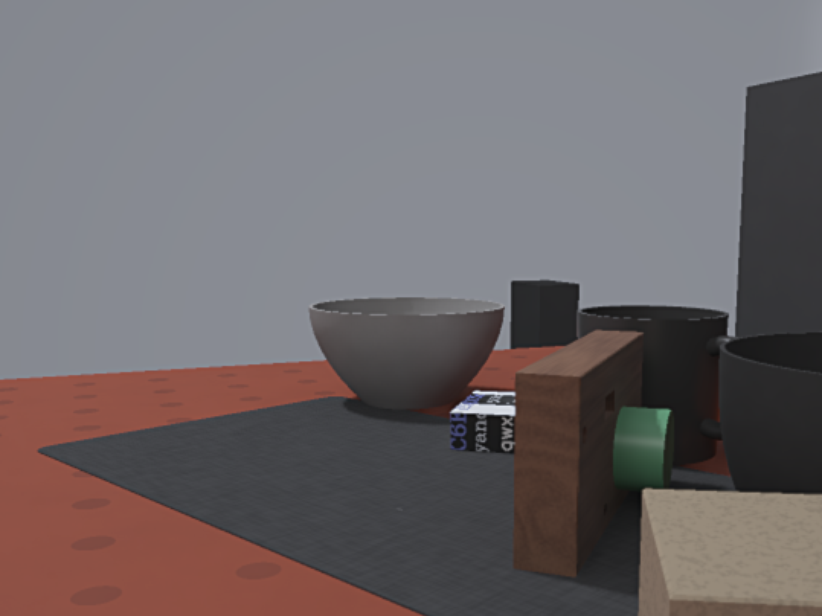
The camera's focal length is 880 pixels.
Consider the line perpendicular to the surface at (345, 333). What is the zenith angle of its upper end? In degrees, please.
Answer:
77
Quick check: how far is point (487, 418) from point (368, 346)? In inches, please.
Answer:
4.7
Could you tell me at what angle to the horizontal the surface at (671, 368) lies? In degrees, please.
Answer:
88
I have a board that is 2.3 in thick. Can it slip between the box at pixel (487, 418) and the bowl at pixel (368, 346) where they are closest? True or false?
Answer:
False.
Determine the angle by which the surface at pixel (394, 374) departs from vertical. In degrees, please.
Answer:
33
